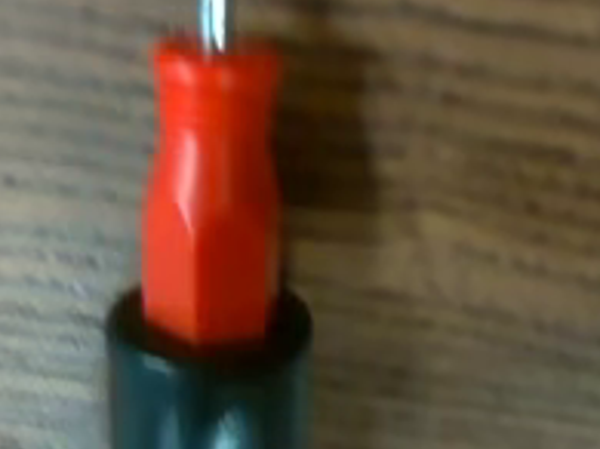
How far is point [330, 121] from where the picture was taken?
I'd estimate 9.2 centimetres.
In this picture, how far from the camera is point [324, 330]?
It's 10.0 centimetres away.
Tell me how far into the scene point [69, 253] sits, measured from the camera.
Estimated at 10.3 centimetres.
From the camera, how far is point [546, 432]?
About 9.9 centimetres.
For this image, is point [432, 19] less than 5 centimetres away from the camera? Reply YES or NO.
NO
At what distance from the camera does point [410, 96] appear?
8.9 centimetres.
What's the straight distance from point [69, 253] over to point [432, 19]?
They're about 4.3 centimetres apart.
